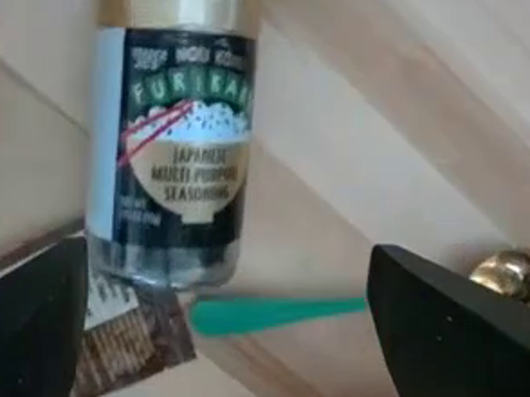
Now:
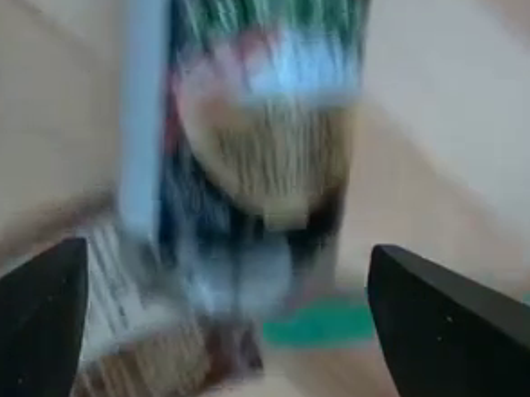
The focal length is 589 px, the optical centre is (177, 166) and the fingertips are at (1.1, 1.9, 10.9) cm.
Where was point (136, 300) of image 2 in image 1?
[96, 293]
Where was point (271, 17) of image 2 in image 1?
[187, 95]
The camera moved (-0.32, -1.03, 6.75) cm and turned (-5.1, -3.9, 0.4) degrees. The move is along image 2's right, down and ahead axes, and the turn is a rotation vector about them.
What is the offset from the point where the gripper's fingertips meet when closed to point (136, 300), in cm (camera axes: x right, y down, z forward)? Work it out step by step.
In image 1: (96, 293)
Lens distortion: small
Corrected for the turn = (96, 293) rotated by (5.1, 3.9, -0.4) degrees = (138, 239)
Parallax in y = 239 - 300 = -61 px
Pixels from centre = 239 - 166 = 73 px
Depth = (focal length * move down - pixels from centre * move ahead) / parallax = (589 * (-1.03) - 73 * 6.75) / (-61) = (-606.67 - 492.75) / (-61) = -1099.42 / (-61) = 18.0 cm
Right of the camera = (x - centre x) * depth / focal length = (136 - 177) * 18.0 / 589 = -1.3 cm
Down from the camera = (y - centre y) * depth / focal length = (300 - 166) * 18.0 / 589 = 4.1 cm
Offset = (right, down, depth) - fingertips = (-1.3, 4.1, 18.0) - (1.1, 1.9, 10.9) = (-2.4, 2.2, 7.1) cm
Would closing now pinch that exact spot? no
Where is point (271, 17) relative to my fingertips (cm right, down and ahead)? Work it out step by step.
In image 1: (187, 95)
Lens distortion: small
Corrected for the turn = (187, 95) rotated by (5.1, 3.9, -0.4) degrees = (227, 41)
Parallax in x = 227 - 271 = -44 px
Pixels from centre = 227 - 177 = 50 px
Depth = (focal length * move right - pixels from centre * move ahead) / parallax = (589 * (-0.32) - 50 * 6.75) / (-44) = (-188.48 - 337.5) / (-44) = -525.98 / (-44) = 12.0 cm
Right of the camera = (x - centre x) * depth / focal length = (271 - 177) * 12.0 / 589 = 1.9 cm
Down from the camera = (y - centre y) * depth / focal length = (17 - 166) * 12.0 / 589 = -3.0 cm
Offset = (right, down, depth) - fingertips = (1.9, -3.0, 12.0) - (1.1, 1.9, 10.9) = (0.8, -4.9, 1.1) cm
Would closing now pinch that exact spot? no
